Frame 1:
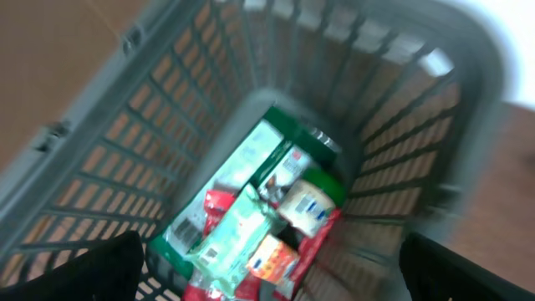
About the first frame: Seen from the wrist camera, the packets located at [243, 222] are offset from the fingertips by 37 mm left.
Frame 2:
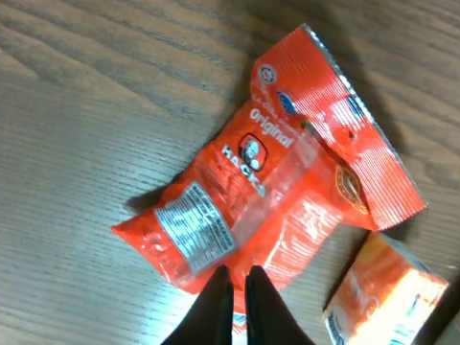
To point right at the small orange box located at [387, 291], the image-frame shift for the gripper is down.
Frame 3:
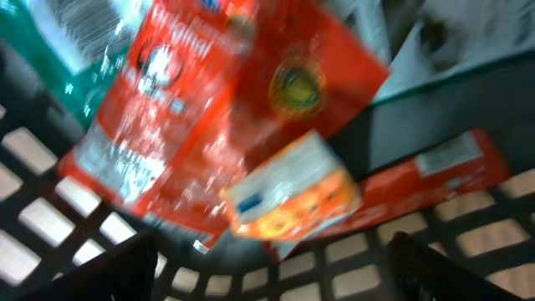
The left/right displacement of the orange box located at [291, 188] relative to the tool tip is 10 mm right.
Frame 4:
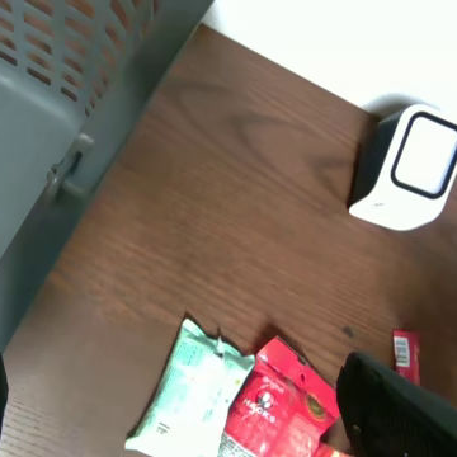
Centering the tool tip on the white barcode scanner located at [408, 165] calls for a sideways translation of 259 mm right.
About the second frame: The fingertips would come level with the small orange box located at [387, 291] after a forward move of 52 mm.
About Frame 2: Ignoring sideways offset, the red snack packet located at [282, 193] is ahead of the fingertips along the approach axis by 72 mm.
